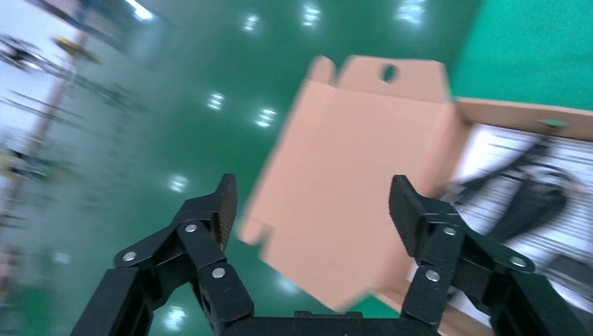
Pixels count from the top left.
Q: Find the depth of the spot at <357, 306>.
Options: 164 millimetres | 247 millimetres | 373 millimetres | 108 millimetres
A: 373 millimetres
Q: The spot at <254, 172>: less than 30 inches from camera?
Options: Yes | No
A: Yes
